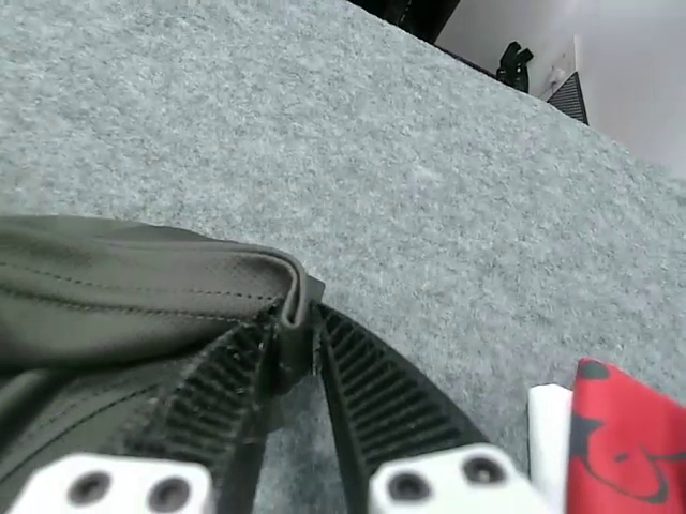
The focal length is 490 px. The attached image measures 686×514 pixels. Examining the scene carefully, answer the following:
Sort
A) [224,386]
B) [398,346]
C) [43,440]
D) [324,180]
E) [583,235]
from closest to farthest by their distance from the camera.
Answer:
[224,386] < [43,440] < [398,346] < [324,180] < [583,235]

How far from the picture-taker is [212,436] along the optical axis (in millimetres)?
88

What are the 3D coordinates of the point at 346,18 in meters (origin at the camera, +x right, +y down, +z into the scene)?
(0.006, -0.139, 0.293)

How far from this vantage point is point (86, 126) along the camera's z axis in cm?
19.8

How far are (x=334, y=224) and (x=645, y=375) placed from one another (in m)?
0.156

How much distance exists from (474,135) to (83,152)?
0.647 feet

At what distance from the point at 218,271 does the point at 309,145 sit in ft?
0.309

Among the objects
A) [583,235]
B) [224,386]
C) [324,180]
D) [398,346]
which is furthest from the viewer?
[583,235]

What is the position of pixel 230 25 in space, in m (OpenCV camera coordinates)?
(-0.055, -0.118, 0.256)

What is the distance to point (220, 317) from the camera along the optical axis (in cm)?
15.5

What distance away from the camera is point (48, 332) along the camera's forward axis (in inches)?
5.70

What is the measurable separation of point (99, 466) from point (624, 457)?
0.509 ft

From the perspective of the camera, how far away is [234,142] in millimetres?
216

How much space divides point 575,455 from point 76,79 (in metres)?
0.240

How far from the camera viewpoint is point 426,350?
19.3 centimetres

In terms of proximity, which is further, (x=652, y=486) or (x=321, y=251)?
(x=321, y=251)

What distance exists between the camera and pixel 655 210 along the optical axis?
292mm

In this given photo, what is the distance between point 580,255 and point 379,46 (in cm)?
16.3

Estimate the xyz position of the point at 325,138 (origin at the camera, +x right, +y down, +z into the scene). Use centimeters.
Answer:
(-0.5, -5.4, 23.6)

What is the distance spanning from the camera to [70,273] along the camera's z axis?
153 millimetres

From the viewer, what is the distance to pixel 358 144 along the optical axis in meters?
0.241

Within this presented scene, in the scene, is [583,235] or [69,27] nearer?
[69,27]
